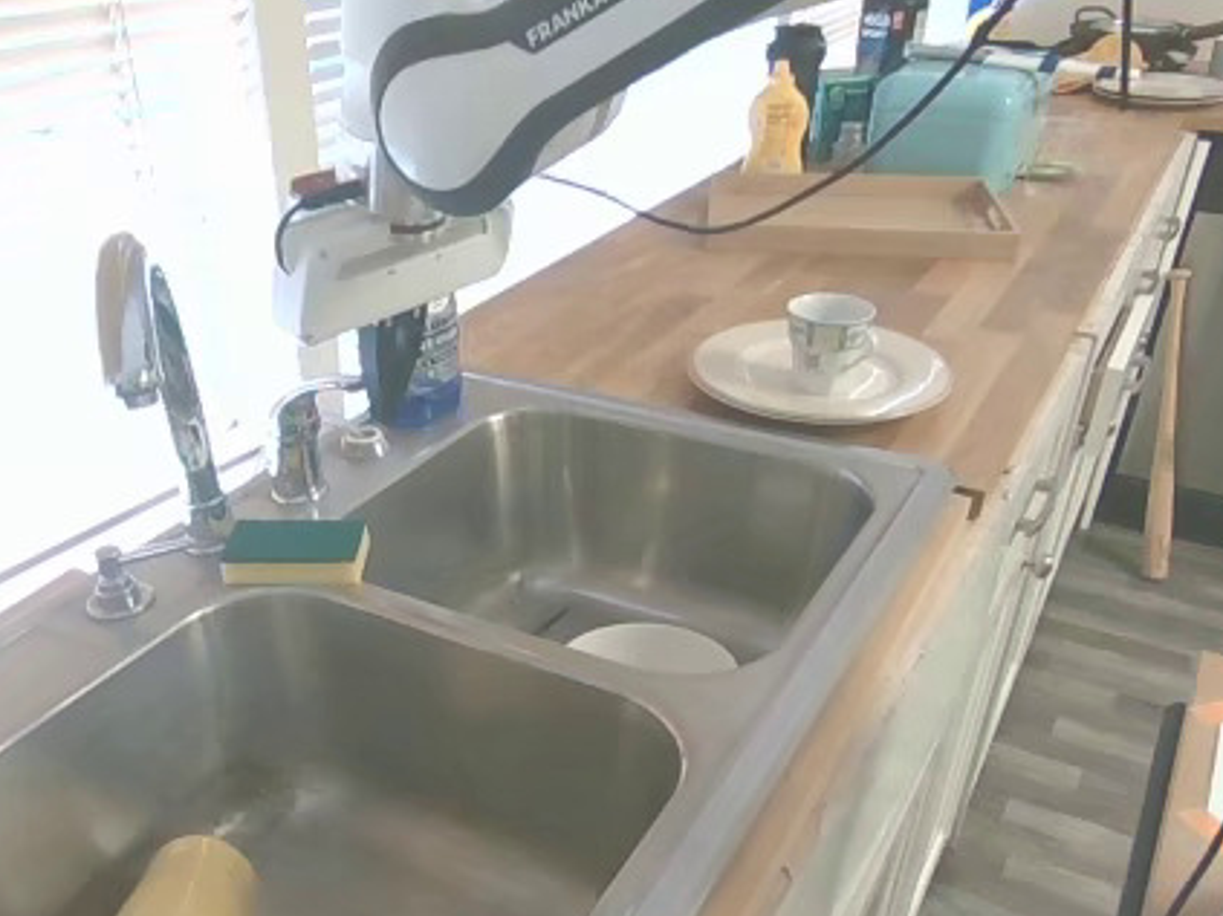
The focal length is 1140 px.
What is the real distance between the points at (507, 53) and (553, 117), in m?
0.04
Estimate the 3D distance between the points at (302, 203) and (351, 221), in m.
0.04
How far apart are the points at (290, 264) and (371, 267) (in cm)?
6.2
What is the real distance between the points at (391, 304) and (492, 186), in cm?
20.5
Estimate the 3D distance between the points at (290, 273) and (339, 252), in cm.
3.4
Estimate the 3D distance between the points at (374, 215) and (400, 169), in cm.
13.1
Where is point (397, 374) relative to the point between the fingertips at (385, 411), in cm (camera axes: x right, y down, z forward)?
1.2, -2.3, -2.9
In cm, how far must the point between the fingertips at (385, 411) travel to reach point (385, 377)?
4.4
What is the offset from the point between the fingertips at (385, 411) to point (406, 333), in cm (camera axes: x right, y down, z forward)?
2.0, -4.8, -4.9
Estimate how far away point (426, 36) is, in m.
0.57
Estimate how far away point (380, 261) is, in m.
0.76
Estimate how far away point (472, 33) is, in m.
0.56
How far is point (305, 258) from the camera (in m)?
0.71
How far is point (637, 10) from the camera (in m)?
0.52
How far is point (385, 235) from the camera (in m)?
0.74
